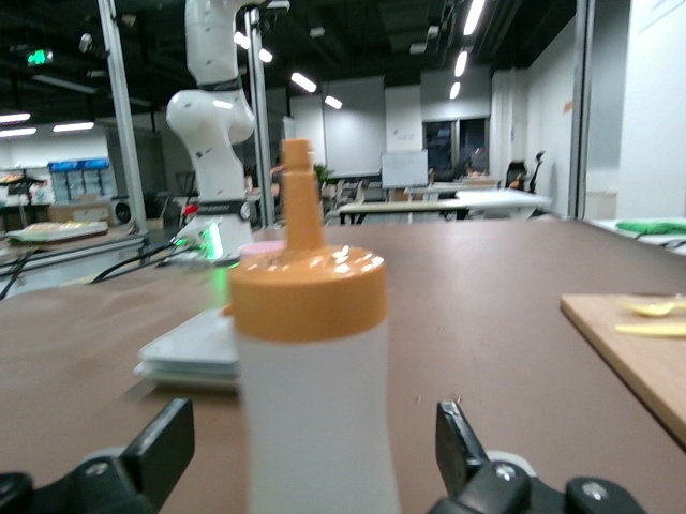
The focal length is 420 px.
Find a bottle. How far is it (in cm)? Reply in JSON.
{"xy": [311, 302], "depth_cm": 11.1}
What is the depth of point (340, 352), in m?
0.12
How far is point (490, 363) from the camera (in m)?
0.41
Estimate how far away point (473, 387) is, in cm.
36.6
